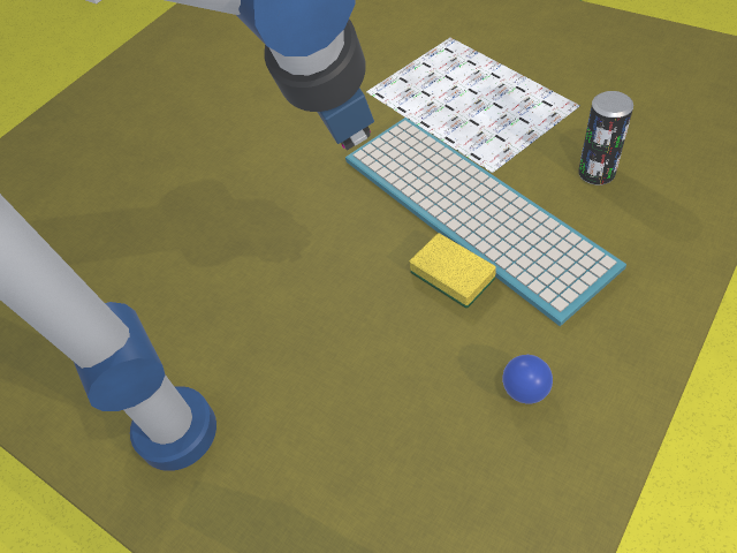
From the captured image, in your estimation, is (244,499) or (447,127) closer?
(244,499)

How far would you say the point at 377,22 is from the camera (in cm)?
128.4

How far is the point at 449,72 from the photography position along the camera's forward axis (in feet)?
3.83

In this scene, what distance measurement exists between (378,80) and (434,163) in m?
0.26

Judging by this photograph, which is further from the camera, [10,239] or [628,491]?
[628,491]

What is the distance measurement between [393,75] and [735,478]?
108.3 cm

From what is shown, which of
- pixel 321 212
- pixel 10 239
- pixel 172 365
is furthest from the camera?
pixel 321 212

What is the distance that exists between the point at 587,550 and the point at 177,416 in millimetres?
461

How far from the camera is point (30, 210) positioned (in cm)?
107.2

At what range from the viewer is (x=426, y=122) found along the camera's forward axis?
109.3 cm

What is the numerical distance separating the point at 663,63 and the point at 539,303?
0.56 m

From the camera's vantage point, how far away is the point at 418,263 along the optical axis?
88.5 centimetres

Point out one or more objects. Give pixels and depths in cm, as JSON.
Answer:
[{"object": "keyboard", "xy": [488, 219], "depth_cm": 93.5}, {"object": "sponge", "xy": [453, 270], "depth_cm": 87.2}, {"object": "can", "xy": [605, 136], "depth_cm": 89.3}]

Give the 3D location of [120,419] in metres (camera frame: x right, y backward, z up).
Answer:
(-0.311, -0.824, -0.180)

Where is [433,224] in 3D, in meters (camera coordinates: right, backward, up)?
(0.093, -0.943, 0.075)

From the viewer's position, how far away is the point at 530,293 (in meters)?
0.85

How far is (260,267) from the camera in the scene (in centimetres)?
94.6

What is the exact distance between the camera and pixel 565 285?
0.85m
